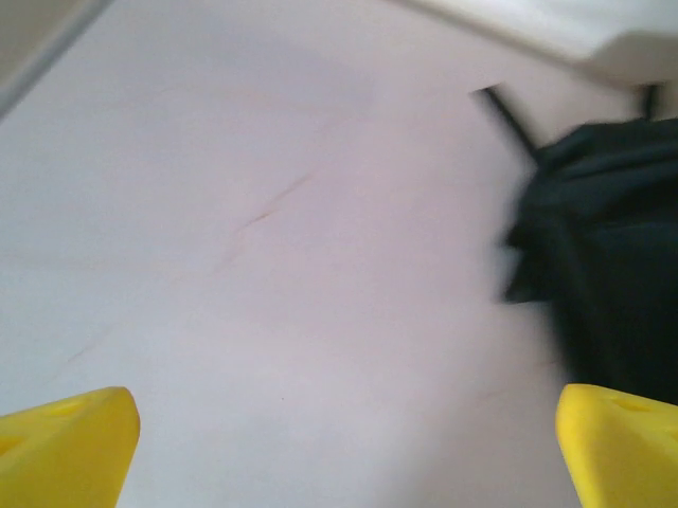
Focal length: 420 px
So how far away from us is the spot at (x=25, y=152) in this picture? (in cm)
27.8 cm
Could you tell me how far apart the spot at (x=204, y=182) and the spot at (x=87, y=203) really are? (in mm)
76 mm
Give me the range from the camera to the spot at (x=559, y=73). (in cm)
41.4 cm
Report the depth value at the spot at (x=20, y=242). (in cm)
25.4 cm
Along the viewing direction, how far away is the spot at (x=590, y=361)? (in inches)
10.1 in
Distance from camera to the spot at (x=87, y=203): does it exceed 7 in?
yes
